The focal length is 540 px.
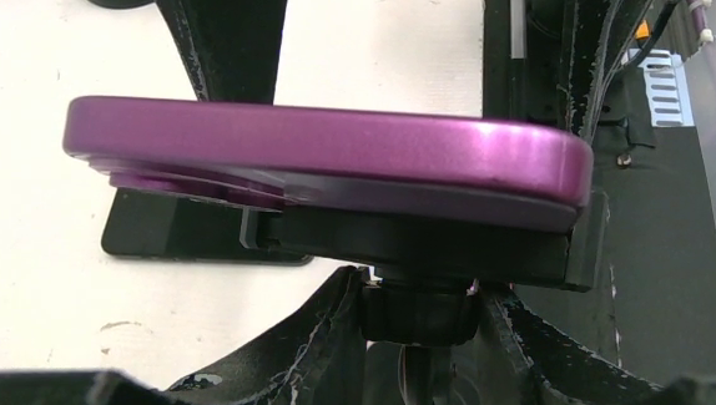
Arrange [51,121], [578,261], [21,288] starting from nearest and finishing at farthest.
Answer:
[578,261], [21,288], [51,121]

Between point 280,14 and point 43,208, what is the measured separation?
0.318 m

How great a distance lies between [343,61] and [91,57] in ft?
0.694

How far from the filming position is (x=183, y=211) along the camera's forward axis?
0.384 m

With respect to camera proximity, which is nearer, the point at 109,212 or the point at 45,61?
the point at 109,212

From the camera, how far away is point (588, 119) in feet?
0.363

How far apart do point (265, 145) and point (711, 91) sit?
0.390 m

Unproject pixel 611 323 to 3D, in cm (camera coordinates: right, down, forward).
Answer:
(14.9, 7.1, 30.0)

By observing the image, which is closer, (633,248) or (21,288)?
(633,248)

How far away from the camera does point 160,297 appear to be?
366 millimetres

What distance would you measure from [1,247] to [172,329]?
148mm

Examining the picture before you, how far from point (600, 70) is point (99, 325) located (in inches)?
13.85

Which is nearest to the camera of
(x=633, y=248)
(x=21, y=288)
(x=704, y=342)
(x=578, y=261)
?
(x=578, y=261)

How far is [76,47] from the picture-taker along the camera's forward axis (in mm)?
482

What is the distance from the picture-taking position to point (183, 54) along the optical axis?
5.86 inches

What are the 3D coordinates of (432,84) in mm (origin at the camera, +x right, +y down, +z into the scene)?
(56, -88, 402)

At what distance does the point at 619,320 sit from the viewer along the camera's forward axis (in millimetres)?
300

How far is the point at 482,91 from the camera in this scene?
391 mm

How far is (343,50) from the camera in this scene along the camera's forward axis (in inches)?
16.98

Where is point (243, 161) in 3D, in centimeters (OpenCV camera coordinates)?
(-1.6, -0.6, 8.0)

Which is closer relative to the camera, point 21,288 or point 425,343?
point 425,343

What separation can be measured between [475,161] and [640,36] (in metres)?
0.390

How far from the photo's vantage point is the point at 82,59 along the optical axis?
475mm
